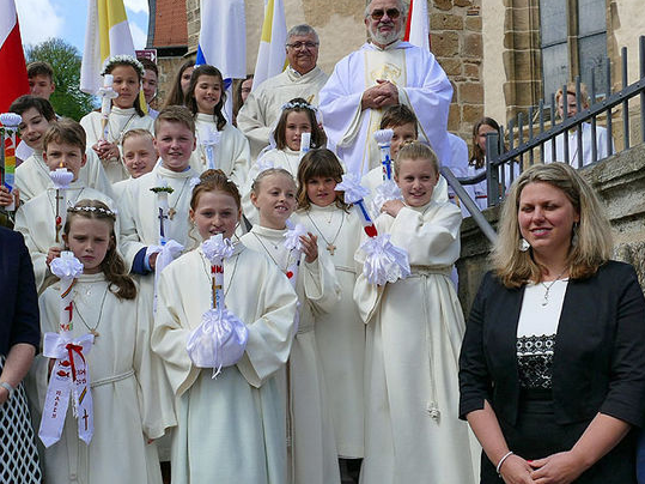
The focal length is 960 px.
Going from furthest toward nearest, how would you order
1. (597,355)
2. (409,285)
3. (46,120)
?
(46,120) > (409,285) > (597,355)

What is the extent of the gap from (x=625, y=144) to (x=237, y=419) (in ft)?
6.57

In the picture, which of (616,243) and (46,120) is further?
(46,120)

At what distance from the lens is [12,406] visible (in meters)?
3.71

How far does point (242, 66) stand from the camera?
8.23 meters

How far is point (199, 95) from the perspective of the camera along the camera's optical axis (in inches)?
262

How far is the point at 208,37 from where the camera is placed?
8.13 meters

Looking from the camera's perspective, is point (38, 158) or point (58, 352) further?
point (38, 158)

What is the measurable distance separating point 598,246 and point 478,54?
32.2 ft

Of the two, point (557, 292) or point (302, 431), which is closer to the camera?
point (557, 292)

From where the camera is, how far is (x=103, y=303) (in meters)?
4.24

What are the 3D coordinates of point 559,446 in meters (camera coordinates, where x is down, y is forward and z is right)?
(0.72, 3.42, 0.83)

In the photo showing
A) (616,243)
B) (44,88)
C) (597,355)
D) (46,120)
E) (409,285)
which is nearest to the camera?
(597,355)

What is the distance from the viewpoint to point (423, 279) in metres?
4.95

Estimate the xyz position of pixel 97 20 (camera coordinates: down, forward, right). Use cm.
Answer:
(-190, 828, -194)

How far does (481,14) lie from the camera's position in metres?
13.0

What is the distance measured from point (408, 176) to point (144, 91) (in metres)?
3.68

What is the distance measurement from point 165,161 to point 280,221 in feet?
3.08

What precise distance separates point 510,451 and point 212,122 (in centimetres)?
383

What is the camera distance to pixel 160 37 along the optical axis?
35.2 meters

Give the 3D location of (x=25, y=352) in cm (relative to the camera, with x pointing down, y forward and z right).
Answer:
(44, 373, -118)

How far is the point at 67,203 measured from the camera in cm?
515

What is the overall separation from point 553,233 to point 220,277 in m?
1.40
